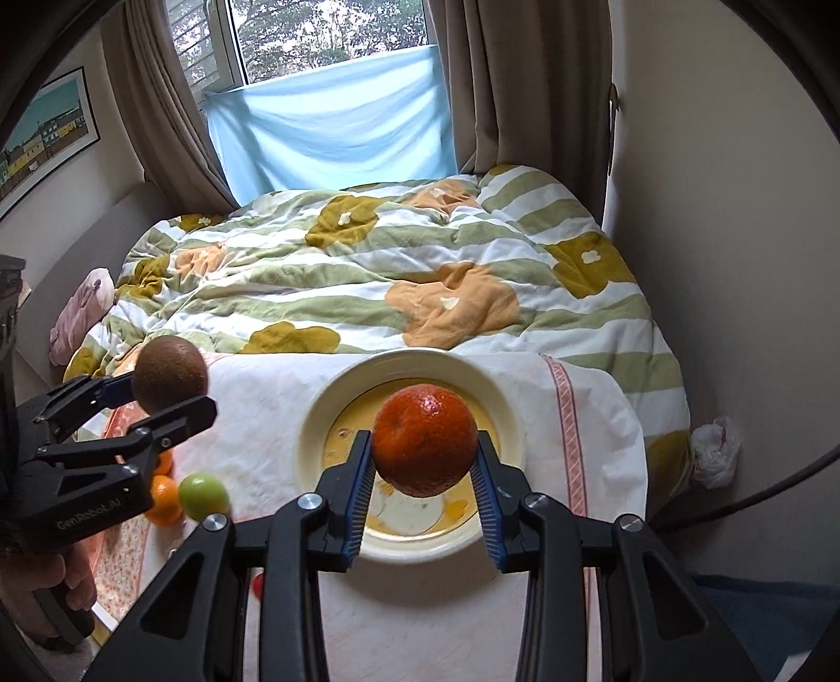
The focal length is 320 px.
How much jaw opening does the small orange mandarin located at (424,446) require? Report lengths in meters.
about 0.03m
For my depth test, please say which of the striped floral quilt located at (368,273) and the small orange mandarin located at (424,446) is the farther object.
the striped floral quilt
